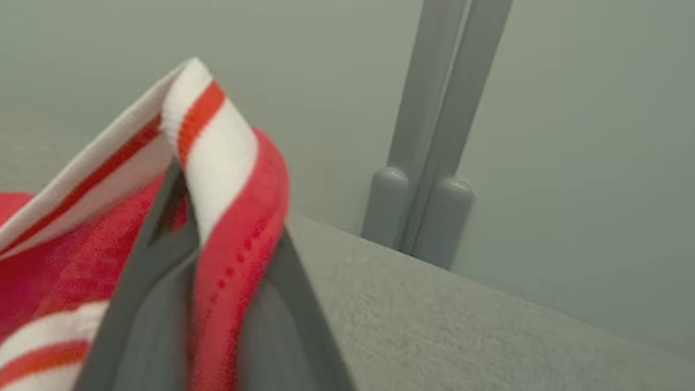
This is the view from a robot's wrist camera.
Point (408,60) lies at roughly 59.8 centimeters from the camera.
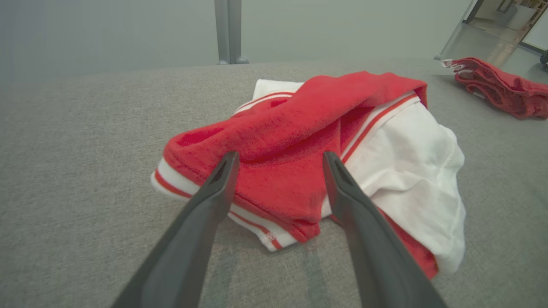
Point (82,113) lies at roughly 20.6 centimeters from the camera.
